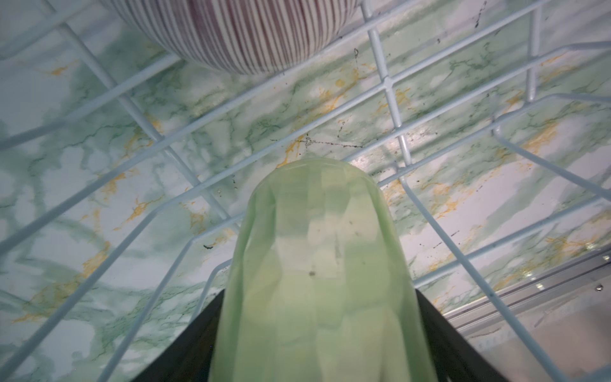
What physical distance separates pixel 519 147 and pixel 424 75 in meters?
0.09

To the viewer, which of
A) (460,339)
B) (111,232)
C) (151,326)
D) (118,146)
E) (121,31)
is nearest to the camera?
(460,339)

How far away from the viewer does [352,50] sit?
11.9cm

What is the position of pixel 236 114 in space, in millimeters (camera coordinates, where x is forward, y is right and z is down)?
(124, -48, -34)

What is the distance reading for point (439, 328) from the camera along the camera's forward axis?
7.1 cm

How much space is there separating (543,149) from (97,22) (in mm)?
297

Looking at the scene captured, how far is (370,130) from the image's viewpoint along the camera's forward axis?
142 millimetres

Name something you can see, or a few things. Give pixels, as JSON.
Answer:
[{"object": "green ribbed tumbler", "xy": [317, 258]}]

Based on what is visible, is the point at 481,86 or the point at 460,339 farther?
the point at 481,86

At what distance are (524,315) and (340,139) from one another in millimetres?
366

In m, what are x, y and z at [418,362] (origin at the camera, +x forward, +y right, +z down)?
(0.060, 0.028, 0.049)

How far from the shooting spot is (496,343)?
316 mm

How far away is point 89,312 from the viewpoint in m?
0.17

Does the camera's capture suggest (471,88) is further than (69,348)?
No

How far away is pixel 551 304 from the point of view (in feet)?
0.95

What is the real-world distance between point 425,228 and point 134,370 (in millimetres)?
305

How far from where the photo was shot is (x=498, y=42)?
5.14 inches

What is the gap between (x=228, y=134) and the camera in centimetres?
12.8
